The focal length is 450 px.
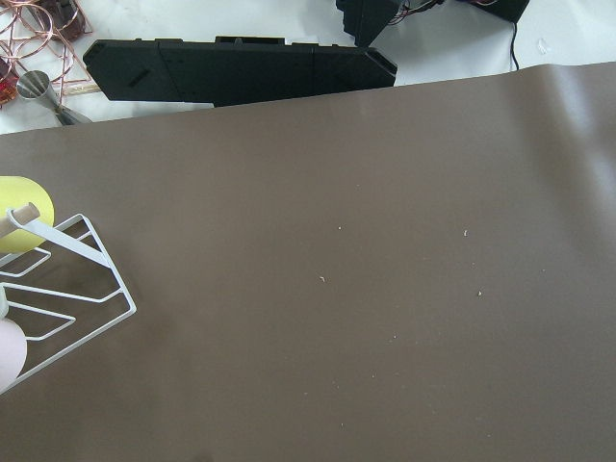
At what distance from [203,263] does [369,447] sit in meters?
0.265

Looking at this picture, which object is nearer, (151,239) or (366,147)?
(151,239)

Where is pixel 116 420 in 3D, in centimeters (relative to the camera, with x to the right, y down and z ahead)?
(-19.9, 19.4, 46.3)

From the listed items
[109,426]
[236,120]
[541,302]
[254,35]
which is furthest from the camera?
[254,35]

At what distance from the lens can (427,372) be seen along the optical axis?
0.482 m

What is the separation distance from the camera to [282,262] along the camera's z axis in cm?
51.1

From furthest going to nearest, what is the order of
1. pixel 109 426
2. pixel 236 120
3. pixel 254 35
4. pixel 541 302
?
1. pixel 254 35
2. pixel 236 120
3. pixel 541 302
4. pixel 109 426

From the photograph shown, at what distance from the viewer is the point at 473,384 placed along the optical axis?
0.479 metres

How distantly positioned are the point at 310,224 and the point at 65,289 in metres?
0.283

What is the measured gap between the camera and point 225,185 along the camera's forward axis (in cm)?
53.5

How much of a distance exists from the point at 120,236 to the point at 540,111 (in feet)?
1.766

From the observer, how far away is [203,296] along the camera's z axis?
49.9 centimetres

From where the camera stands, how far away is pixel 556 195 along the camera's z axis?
53.9cm

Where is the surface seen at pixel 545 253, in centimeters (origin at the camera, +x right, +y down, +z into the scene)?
(27.5, 2.3, 51.9)

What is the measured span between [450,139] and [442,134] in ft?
0.040

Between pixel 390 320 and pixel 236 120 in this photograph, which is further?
pixel 236 120

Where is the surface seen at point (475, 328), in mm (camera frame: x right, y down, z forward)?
(185, 105, 495)

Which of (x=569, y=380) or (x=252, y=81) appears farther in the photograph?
(x=252, y=81)

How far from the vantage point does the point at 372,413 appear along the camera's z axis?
47.0 centimetres

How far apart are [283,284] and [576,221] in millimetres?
354

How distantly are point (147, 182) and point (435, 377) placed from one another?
15.60 inches

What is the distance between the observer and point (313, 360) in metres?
0.483

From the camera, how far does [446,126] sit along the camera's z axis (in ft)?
1.839
